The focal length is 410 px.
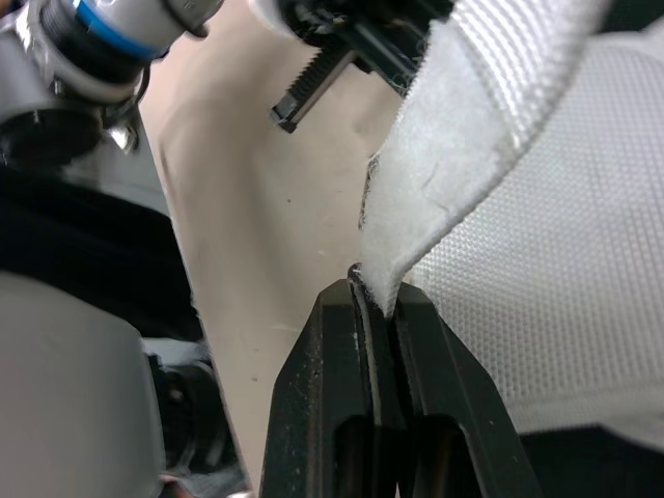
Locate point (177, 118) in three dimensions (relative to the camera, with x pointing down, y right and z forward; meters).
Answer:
(-0.108, -0.126, 0.329)

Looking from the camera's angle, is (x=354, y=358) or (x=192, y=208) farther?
(x=192, y=208)

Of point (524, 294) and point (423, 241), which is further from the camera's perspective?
point (524, 294)

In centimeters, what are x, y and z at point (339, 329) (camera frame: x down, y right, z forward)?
(1.3, 0.1, 6.7)

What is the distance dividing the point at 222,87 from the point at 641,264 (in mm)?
285

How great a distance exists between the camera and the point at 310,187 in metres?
0.224

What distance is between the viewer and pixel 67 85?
227 mm

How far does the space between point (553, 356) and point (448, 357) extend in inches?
1.98

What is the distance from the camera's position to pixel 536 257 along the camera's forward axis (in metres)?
0.108

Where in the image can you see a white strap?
[467, 155]

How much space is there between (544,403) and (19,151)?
30.5 centimetres

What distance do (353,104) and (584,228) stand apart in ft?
0.467

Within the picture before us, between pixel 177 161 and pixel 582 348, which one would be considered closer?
pixel 582 348

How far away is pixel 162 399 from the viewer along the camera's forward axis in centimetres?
29.2

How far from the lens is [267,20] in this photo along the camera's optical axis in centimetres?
16.5

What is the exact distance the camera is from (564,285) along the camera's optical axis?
10.2 cm

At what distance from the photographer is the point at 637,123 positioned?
0.360 feet

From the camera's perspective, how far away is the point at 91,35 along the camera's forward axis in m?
0.209
